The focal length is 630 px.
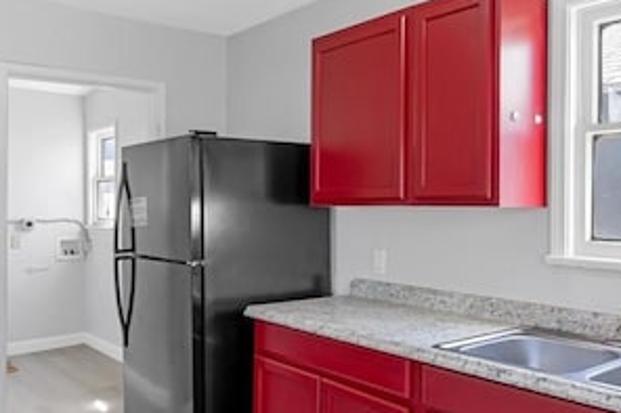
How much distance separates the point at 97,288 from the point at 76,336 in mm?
576

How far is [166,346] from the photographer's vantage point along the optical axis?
9.81ft

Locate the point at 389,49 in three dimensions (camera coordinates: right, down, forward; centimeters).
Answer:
(32, -64, 258)

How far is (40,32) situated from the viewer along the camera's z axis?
3432 mm

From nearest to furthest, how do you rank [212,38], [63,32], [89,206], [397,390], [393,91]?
[397,390], [393,91], [63,32], [212,38], [89,206]

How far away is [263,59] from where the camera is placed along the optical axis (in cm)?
392

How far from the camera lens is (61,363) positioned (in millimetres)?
5295

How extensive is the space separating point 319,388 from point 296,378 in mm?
154

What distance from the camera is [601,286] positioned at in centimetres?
228

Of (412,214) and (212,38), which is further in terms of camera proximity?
(212,38)

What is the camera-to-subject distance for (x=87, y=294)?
5.92 m

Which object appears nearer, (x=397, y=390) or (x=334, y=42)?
(x=397, y=390)

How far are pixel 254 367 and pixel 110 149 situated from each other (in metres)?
3.43

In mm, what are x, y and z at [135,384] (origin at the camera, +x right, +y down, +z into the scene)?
(-914, 928, 3272)

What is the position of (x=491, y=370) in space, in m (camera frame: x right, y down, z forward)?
(0.53, 0.48, 1.85)

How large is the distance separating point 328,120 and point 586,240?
3.92 feet

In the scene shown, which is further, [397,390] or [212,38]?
[212,38]

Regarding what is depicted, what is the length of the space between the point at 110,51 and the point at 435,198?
227 centimetres

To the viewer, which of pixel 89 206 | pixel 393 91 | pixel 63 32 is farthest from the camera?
pixel 89 206

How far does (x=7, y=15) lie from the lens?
10.9 feet

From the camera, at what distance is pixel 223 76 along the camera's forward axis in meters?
4.23

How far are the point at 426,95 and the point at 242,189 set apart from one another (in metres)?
0.99

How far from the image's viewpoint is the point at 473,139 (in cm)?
229
